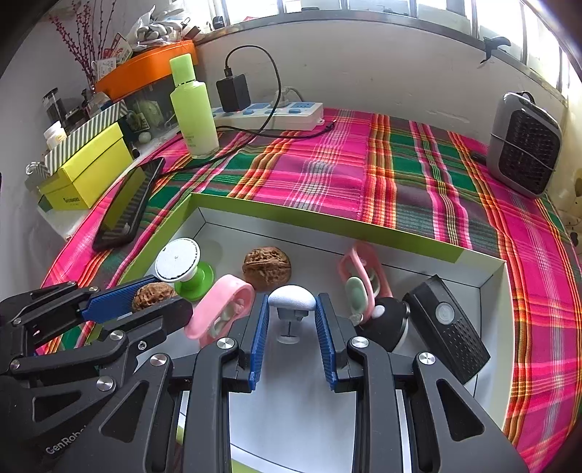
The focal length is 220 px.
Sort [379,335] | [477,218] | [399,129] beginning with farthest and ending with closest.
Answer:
1. [399,129]
2. [477,218]
3. [379,335]

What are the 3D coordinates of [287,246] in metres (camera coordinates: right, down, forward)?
(-0.001, 0.002, 0.164)

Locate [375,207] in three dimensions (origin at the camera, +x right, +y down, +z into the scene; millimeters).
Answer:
(75, -32, 183)

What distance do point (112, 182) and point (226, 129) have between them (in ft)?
0.775

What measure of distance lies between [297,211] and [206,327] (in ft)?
0.287

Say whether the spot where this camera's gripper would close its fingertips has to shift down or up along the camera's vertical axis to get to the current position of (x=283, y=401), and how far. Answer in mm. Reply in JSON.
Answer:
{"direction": "down", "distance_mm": 49}

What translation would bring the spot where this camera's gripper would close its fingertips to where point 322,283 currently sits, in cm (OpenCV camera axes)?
(2.1, -1.1, 1.3)

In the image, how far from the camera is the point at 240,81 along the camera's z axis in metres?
0.304

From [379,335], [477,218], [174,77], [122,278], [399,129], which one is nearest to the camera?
[379,335]

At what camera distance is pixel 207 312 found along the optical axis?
0.113 meters

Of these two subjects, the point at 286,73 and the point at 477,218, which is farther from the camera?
the point at 286,73

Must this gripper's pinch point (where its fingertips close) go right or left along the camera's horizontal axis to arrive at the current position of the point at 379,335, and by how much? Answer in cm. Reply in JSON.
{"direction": "right", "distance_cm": 4.4}

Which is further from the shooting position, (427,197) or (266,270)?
(427,197)

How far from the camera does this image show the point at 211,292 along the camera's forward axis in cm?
12.2

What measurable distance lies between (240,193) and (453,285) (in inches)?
7.94

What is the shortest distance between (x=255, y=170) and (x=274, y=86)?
1.116 feet

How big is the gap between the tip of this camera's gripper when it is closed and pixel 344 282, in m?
0.035

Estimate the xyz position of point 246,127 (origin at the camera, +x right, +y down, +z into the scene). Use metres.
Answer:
(-0.068, -0.186, 0.319)

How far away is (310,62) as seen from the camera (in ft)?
1.186

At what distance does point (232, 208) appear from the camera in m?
0.162

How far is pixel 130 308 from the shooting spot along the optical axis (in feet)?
0.362

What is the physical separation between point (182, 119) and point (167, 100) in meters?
0.269

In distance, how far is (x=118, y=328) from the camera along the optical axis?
0.245 ft

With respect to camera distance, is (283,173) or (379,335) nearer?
(379,335)

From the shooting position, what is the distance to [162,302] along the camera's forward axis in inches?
3.90

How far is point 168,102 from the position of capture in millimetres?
392

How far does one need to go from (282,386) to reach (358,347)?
0.059 metres
